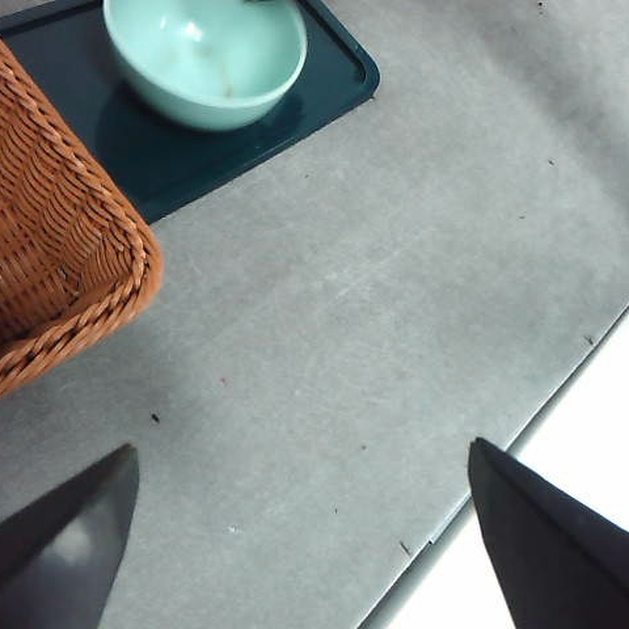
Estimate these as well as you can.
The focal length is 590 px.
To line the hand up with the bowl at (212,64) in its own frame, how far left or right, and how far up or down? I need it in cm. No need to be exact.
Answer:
7 left, 9 up
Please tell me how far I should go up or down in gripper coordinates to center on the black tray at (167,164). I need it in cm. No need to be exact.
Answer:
3 up
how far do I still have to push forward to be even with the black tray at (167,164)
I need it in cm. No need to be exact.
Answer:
29
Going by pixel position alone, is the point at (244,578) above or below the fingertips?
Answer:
below
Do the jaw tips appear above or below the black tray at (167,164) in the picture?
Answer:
below
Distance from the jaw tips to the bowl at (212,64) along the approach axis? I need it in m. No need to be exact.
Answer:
0.35
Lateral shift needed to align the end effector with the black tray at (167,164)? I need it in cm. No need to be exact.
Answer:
9 left
